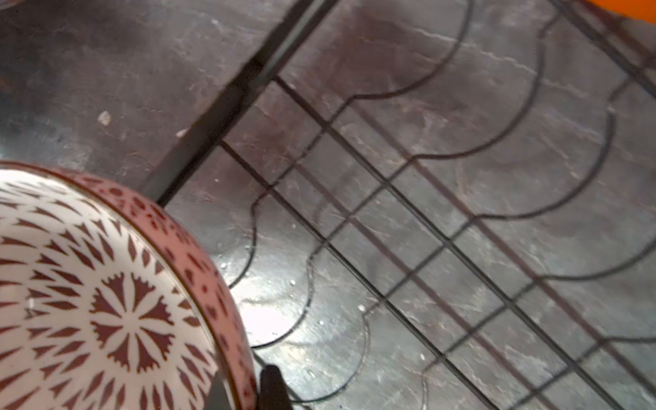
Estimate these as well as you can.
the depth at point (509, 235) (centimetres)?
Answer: 20.9 cm.
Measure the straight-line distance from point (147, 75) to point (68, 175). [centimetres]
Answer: 13.6 cm.
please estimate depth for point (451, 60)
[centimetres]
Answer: 19.1 cm.
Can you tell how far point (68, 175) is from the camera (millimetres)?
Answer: 72 mm.
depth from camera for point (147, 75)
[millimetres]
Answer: 187 mm.
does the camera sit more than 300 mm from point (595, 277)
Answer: No.
